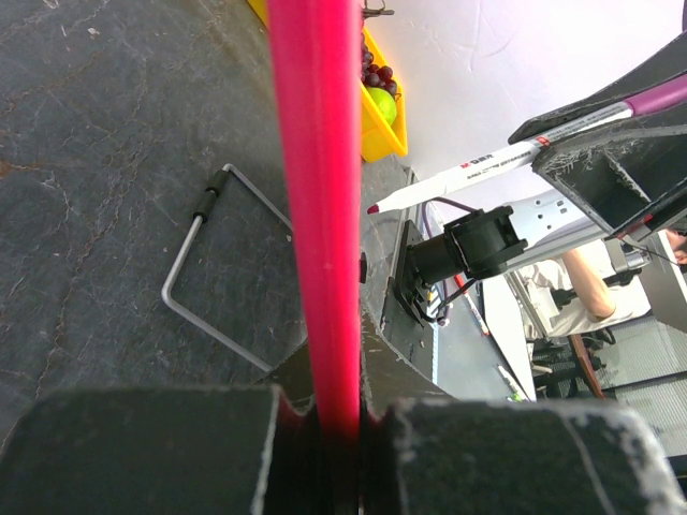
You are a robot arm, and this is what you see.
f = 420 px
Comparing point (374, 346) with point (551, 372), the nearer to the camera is point (374, 346).
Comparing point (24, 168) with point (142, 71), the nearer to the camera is point (24, 168).
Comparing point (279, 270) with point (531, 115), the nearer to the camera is point (279, 270).
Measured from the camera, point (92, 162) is 23 cm away.
